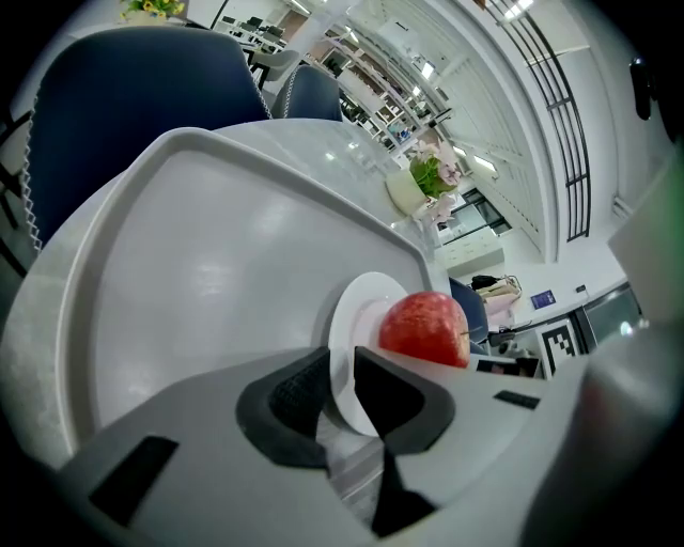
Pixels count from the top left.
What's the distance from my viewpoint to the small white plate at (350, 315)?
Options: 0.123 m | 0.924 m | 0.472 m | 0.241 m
0.123 m
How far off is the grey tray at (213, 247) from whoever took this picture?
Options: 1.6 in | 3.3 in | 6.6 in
3.3 in
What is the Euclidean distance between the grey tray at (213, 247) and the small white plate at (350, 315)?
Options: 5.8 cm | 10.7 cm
10.7 cm
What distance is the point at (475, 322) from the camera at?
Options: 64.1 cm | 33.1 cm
64.1 cm
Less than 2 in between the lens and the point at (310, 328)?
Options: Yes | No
No
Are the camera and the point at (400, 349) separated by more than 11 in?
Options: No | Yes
No
